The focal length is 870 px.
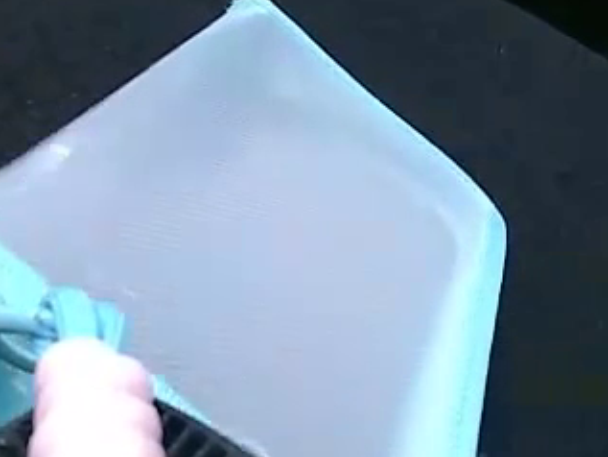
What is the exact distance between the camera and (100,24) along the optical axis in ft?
1.149

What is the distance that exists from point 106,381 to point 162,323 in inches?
6.16

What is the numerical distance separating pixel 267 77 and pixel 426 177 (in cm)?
7.6

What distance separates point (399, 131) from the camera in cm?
37.1

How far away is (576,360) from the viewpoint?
323 mm

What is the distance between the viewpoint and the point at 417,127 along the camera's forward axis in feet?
1.235

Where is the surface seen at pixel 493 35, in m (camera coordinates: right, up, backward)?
(0.086, 0.088, -0.433)

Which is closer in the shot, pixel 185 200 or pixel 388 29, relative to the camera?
pixel 185 200

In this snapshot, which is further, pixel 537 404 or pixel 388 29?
pixel 388 29

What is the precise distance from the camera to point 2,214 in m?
0.274

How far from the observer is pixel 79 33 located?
342mm

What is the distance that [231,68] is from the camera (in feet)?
1.183

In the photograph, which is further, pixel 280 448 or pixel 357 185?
pixel 357 185

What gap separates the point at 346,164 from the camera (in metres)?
0.356

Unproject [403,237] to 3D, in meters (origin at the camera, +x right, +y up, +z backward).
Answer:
(0.037, -0.004, -0.340)

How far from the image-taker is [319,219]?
1.088 feet

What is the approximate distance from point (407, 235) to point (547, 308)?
5.6cm

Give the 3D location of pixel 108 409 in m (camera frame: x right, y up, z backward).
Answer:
(-0.026, -0.024, -0.112)

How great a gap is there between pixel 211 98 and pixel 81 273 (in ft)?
0.350

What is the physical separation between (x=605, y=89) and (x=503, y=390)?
186 millimetres

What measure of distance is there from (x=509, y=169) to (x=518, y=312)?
0.236ft
